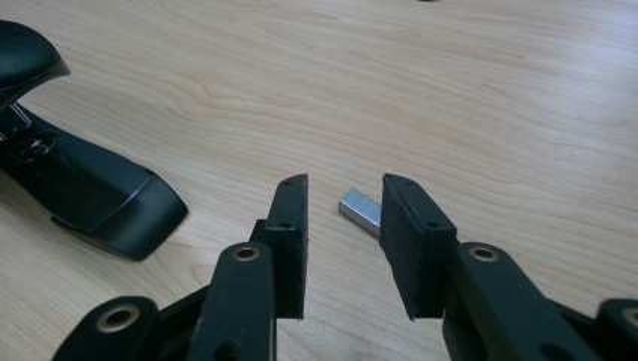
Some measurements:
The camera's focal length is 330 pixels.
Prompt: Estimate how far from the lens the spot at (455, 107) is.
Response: 0.242 m

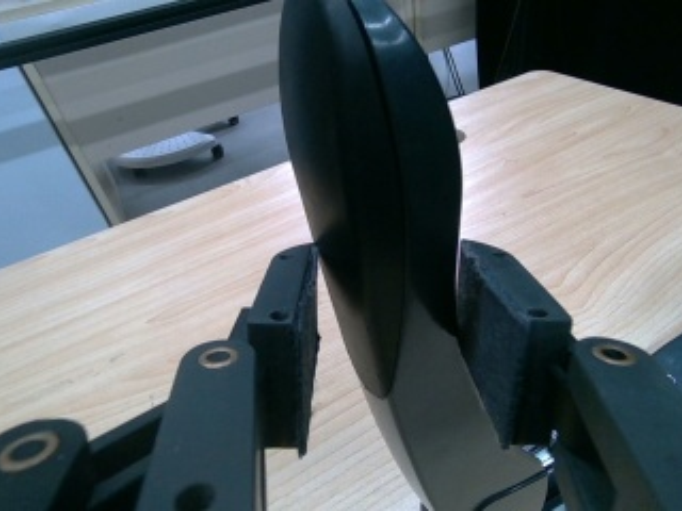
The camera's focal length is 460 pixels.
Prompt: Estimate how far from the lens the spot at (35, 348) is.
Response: 0.385 m

